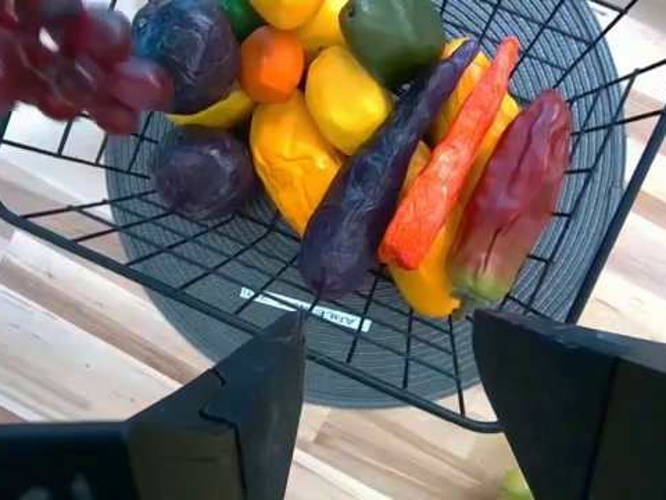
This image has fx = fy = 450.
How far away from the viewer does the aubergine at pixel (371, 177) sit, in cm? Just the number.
23.8
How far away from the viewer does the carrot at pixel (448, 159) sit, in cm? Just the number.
24.3
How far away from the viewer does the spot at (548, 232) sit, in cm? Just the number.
31.3
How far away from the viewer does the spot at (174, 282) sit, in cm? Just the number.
34.4
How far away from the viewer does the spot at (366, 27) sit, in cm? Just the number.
23.0
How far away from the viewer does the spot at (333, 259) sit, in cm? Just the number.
24.1
